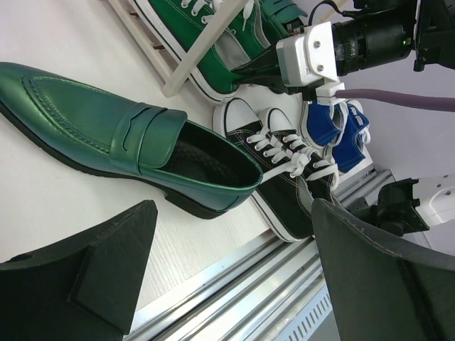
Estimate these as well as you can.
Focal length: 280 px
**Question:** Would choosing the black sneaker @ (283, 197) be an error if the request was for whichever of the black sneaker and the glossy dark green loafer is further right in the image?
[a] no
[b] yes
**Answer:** [a] no

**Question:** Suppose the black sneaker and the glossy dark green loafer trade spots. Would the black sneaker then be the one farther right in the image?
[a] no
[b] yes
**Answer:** [a] no

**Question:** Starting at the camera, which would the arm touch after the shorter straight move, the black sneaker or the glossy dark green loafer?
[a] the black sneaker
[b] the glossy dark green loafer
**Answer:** [b] the glossy dark green loafer

